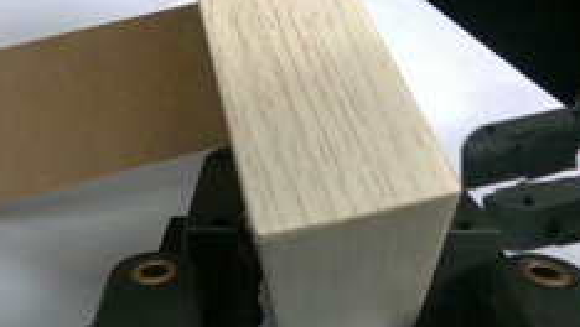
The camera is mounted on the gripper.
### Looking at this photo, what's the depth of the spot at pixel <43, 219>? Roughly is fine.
Looks like 0.24 meters.

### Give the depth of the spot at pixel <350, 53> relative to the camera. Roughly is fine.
Looks like 0.07 meters.

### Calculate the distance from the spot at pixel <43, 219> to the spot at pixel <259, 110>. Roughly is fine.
I get 0.21 meters.

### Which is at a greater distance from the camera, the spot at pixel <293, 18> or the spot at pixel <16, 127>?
The spot at pixel <16, 127> is deeper.

